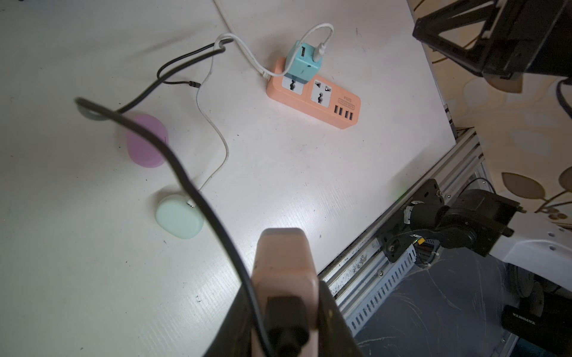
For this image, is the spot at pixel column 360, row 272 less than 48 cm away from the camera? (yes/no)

Yes.

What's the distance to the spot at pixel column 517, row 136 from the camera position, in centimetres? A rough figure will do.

About 46 cm.

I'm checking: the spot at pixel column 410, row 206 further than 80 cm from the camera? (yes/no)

No.

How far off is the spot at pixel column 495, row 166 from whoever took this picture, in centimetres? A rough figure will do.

About 52 cm.

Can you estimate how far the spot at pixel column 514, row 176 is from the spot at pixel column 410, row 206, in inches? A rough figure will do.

About 14 in.

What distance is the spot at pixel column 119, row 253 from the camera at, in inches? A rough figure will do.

About 10 in.

